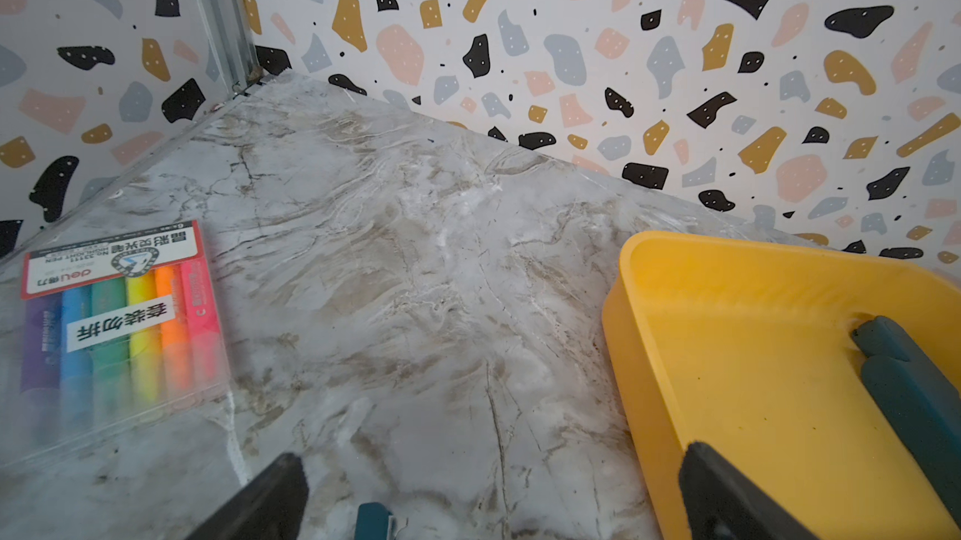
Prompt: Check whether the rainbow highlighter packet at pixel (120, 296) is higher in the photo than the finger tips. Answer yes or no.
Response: Yes.

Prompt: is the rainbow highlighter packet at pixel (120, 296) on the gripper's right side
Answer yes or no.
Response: No.

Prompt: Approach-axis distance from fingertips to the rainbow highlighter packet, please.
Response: Approx. 13 cm.

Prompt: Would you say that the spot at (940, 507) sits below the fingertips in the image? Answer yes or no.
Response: Yes.

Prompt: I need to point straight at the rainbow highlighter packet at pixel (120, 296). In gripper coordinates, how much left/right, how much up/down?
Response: 23 cm to the left, then 4 cm down.

